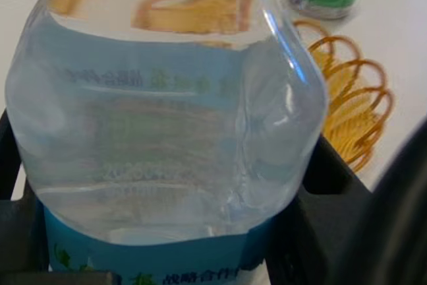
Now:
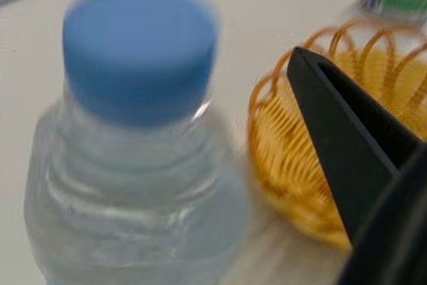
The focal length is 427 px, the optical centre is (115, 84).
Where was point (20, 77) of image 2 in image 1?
out of view
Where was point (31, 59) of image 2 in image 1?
out of view
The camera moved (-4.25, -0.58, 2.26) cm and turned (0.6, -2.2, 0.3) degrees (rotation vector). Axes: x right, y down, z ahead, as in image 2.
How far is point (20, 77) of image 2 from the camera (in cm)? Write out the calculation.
Same point in image 1: out of view, so can't triangulate
Estimated depth ≈ 34.7 cm
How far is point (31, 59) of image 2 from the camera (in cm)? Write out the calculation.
Same point in image 1: out of view, so can't triangulate
Estimated depth ≈ 36.5 cm
